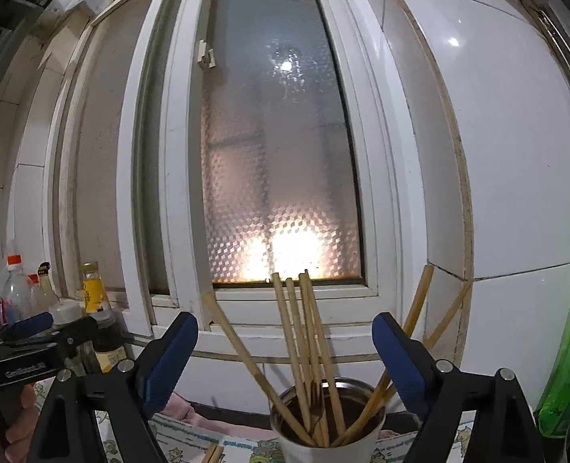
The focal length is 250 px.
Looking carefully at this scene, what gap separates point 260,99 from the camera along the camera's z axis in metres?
0.376

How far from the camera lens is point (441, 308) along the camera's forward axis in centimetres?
20.6

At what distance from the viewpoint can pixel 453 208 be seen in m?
0.177

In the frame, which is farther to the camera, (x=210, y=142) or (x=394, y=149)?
(x=210, y=142)

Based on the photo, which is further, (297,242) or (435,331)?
(297,242)

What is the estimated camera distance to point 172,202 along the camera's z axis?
0.334 m

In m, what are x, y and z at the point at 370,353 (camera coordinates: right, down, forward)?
(0.108, 0.152, 0.268)

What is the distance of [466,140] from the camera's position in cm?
15.1

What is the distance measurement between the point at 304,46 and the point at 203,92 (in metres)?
0.206

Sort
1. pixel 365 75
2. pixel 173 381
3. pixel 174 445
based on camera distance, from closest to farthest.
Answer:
pixel 173 381
pixel 174 445
pixel 365 75

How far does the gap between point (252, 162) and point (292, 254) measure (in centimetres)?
15.9

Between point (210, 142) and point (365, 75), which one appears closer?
point (365, 75)

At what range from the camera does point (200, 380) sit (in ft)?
0.992

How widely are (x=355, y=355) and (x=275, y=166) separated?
0.296m

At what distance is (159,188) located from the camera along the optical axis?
0.338 metres

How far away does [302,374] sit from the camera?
19.2 cm

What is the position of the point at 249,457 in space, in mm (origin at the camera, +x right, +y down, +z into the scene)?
(-42, 259, 192)

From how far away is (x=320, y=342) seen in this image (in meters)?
0.206

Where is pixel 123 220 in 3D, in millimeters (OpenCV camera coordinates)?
(-257, -21, 331)

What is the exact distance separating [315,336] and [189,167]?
28.2cm

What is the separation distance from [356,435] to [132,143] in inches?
18.71

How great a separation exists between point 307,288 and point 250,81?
363 mm

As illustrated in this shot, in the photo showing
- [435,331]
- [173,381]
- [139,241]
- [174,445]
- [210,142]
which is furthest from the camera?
[210,142]
